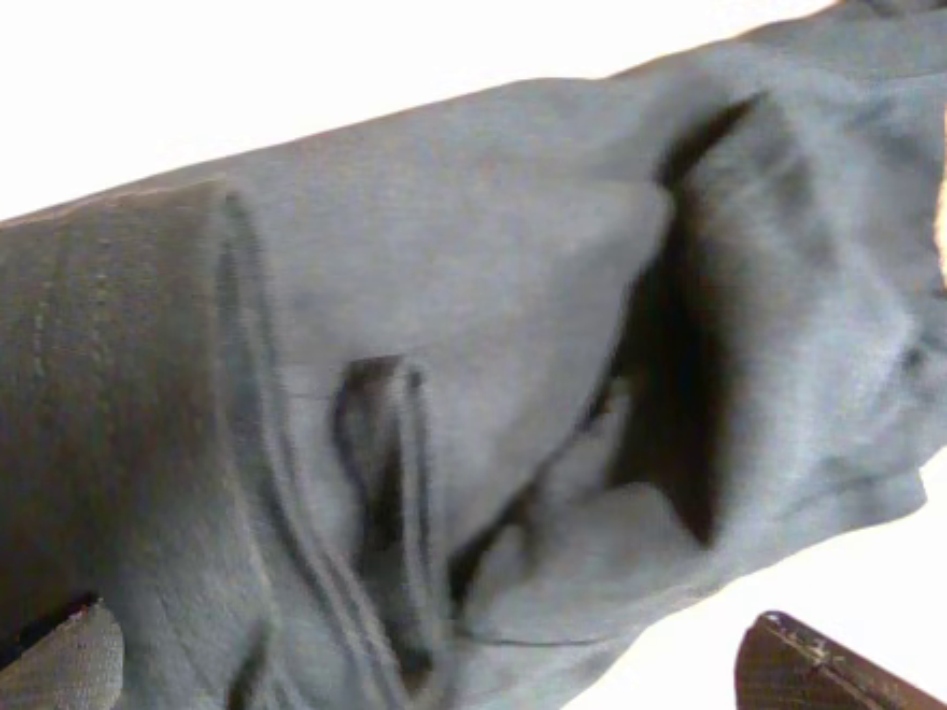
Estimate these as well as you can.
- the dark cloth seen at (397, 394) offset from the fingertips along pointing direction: 6.5 centimetres
